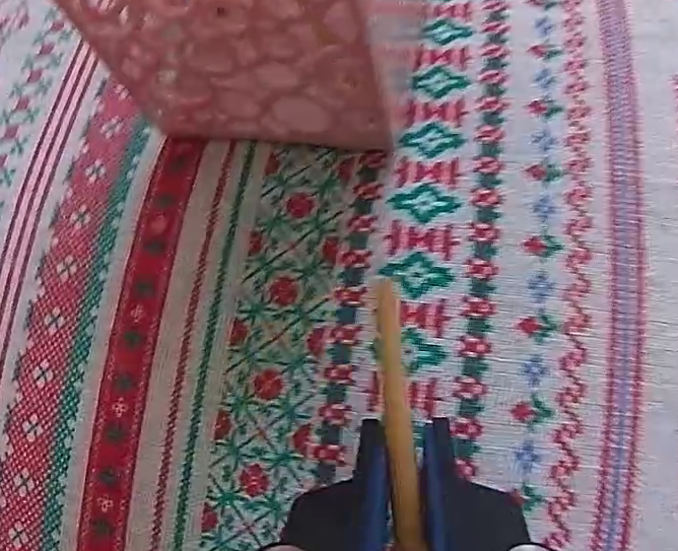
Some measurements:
What depth would a depth sensor at the camera report for the spot at (603, 88), in inches? No need to be exact. Number only.
Answer: 6
Ranking the spot at (354, 131) and the spot at (544, 537) by distance from the camera, which comes out farther?
Answer: spot at (354, 131)
If I'm looking through this camera, how far away is the spot at (15, 528), in inches? No need to be exact. Number only.
Answer: 6
Please determine how far apart the spot at (210, 504) and the spot at (544, 537) are. (in inches) No need to be exact. Number only.
Answer: 3
does the spot at (210, 504) sit further than 7 inches away from the lens
Answer: no
What distance is the spot at (599, 355) from the camera at, in inches? No need to be exact. Number only.
Answer: 5
Distance of the spot at (673, 298) from camera < 3 inches?
Answer: no
